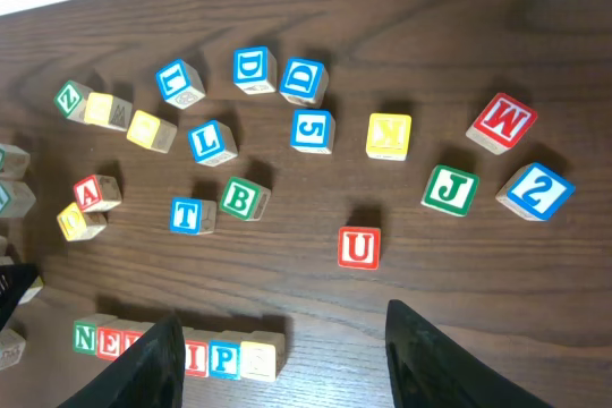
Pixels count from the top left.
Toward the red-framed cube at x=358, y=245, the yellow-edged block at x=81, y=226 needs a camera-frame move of 257mm right, 9mm down and 86mm back.
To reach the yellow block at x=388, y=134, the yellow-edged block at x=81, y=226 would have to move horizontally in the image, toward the right.
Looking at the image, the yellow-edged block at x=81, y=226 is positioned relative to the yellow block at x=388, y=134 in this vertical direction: down.
